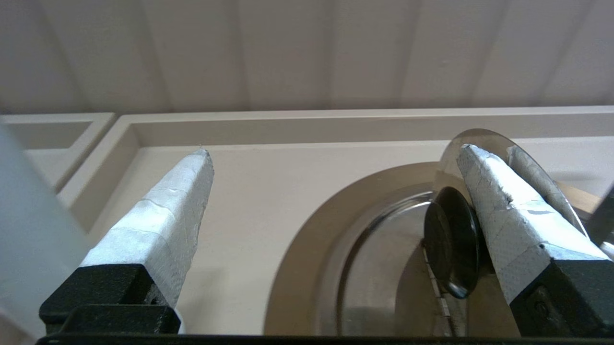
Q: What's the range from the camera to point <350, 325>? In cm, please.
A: 15.2 centimetres.
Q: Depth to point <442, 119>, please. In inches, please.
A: 12.3 inches.
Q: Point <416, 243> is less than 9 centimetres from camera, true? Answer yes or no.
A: No.
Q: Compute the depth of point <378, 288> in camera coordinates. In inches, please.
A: 6.6 inches.
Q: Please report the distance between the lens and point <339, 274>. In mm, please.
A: 172 millimetres.
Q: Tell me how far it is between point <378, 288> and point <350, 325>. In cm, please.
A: 2.7 centimetres.
